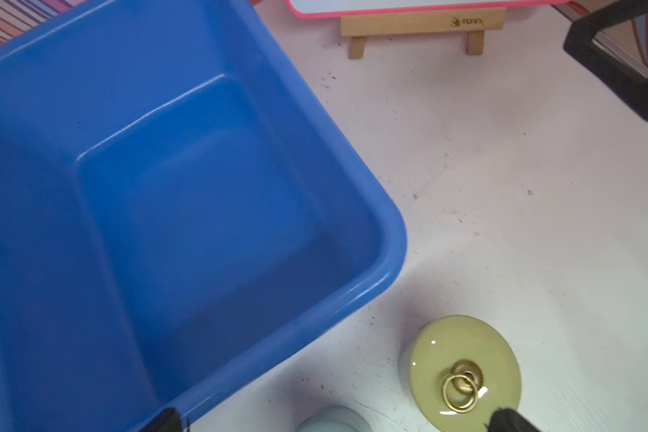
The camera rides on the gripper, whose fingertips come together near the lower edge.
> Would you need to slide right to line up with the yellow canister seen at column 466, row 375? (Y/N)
Y
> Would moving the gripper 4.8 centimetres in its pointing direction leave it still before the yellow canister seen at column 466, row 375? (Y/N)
Y
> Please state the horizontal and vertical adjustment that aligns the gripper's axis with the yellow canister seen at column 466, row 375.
9.0 centimetres to the right, 8.7 centimetres down
